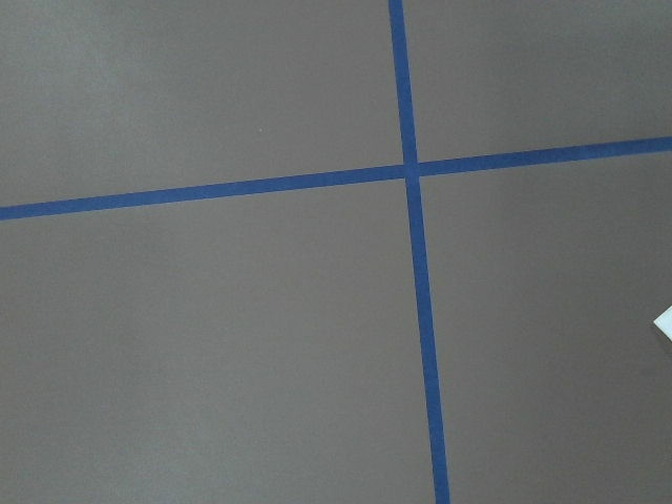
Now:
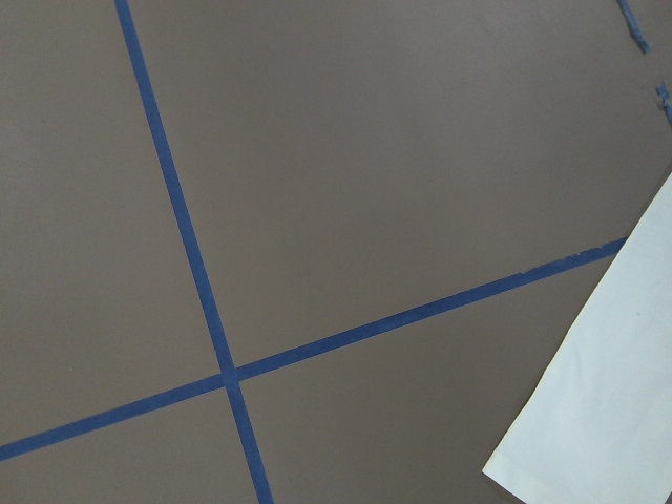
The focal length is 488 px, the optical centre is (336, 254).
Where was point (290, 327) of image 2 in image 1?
[482, 133]
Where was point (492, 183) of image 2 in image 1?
out of view
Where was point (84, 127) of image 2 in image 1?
out of view
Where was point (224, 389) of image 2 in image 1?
[403, 180]
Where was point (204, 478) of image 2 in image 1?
[368, 259]
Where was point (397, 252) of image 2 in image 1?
[616, 78]
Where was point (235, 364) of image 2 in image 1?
[419, 160]
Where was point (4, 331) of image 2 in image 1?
[206, 81]
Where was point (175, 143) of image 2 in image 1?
out of view
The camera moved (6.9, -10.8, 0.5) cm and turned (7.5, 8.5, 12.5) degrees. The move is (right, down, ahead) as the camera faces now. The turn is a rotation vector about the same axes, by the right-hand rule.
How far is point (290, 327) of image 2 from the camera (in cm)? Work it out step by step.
Match in image 1: (482, 133)
Lens distortion: small
Without the rotation = (482, 133) rotated by (-7.5, -8.5, -12.5) degrees = (383, 182)
Parallax in y = 182 - 327 = -145 px
Pixels from centre = 182 - 254 = -72 px
Depth = (focal length · move down - pixels from centre · move ahead) / parallax = (488 · (-10.8) - (-72) · 0.5) / (-145) = (-5270.4 - (-36)) / (-145) = -5234.4 / (-145) = 36.1 cm
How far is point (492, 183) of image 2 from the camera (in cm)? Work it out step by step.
Match in image 1: out of view, so can't triangulate
Depth ≈ 38.3 cm
